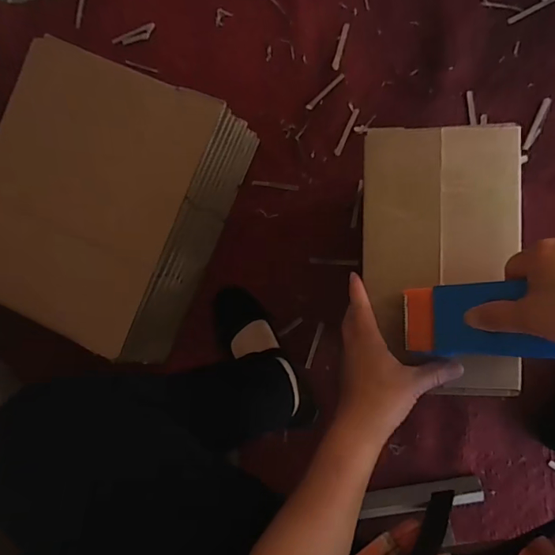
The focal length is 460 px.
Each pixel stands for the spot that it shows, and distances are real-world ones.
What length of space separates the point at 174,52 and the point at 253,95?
15.5 cm

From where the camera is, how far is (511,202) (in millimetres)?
426

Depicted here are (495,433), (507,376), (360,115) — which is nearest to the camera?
(507,376)

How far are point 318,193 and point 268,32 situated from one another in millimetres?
270

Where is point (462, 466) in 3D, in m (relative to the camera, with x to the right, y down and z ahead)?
(0.269, 0.275, 0.640)

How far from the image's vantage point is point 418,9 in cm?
71.7

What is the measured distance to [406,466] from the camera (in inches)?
25.59

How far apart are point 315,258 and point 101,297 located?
35.0cm

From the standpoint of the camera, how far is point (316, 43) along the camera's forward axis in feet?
2.422

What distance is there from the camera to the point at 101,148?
2.387ft

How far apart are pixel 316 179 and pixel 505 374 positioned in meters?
0.422

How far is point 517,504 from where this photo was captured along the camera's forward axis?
622 millimetres

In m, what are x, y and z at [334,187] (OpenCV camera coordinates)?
(0.091, -0.141, 0.730)

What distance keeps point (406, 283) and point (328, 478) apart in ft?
0.647

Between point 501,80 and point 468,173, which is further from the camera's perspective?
point 501,80

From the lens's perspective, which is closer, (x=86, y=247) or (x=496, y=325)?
(x=496, y=325)

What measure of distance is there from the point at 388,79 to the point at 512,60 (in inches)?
7.09

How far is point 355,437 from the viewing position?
0.361m

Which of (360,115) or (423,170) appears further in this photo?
(360,115)

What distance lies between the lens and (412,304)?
415mm

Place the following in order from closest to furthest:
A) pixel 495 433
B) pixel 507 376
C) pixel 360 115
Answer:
pixel 507 376 < pixel 495 433 < pixel 360 115

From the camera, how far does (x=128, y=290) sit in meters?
0.778

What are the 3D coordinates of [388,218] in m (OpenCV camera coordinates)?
(0.108, -0.057, 0.447)
